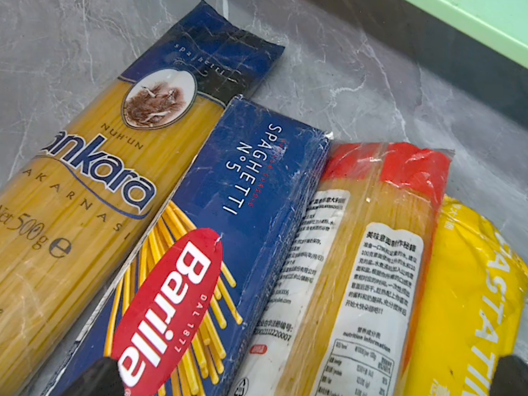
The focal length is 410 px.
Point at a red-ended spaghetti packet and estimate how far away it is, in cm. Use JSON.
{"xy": [350, 244], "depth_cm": 22.6}
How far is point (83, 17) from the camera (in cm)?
33.7
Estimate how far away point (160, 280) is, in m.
0.195
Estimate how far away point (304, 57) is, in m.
0.360
